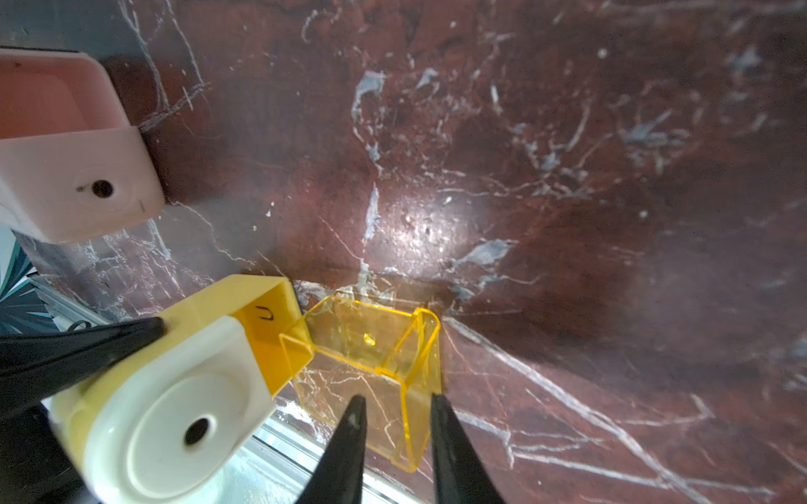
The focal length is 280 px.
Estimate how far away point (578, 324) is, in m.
0.091
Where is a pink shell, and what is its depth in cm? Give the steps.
Position in the image: (74, 175)
Opposite edges: (82, 53), (82, 242)
Apparent span = 242 - 53 = 189 px
Physical span ≈ 8.7 cm
Distance from the camera = focal length · physical span / apparent span = 280 · 8.7 / 189 = 12.9 cm
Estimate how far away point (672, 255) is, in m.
0.073
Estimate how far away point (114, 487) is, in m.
0.082
